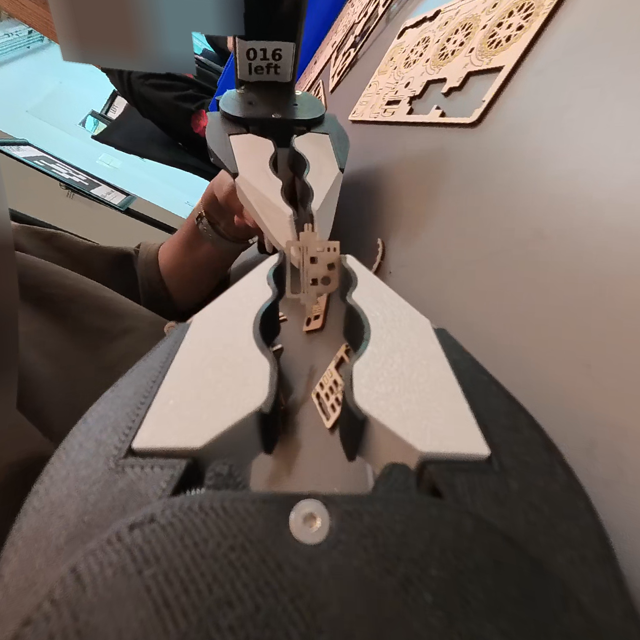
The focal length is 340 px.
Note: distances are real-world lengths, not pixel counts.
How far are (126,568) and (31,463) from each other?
31.1 centimetres

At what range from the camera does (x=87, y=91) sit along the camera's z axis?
4322 mm

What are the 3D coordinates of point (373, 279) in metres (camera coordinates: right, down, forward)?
(0.018, -0.015, 0.114)

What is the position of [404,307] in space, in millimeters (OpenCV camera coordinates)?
(25, -5, 102)

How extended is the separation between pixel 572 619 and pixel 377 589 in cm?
2.3

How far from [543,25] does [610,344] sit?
6.31 inches

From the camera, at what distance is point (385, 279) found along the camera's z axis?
188 mm

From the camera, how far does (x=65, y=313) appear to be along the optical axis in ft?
1.15

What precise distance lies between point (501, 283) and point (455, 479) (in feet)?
0.30

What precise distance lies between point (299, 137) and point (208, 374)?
177mm

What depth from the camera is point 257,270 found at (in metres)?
0.12

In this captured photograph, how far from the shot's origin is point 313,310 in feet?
0.77

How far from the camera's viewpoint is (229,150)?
18.9cm

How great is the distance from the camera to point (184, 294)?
43.1 cm

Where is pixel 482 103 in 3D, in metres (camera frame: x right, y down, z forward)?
(0.085, -0.115, 0.170)

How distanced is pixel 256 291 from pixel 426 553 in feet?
0.26

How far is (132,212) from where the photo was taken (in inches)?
37.77

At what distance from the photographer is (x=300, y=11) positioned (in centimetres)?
18.7
